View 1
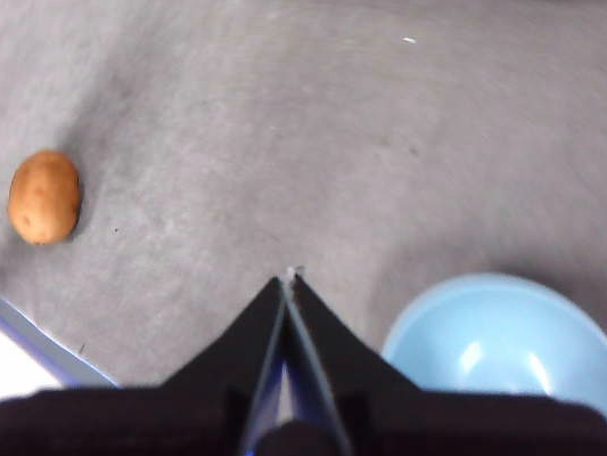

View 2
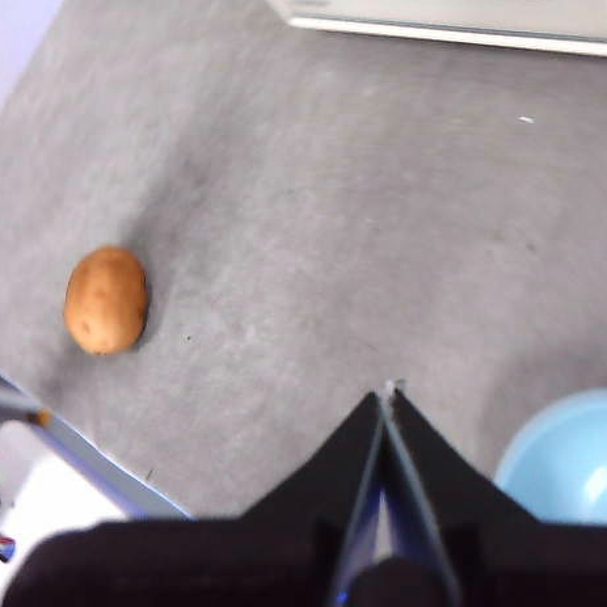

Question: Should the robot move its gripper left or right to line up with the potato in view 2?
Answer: Left.

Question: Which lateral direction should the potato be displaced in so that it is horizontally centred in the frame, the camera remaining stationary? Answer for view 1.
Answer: Right.

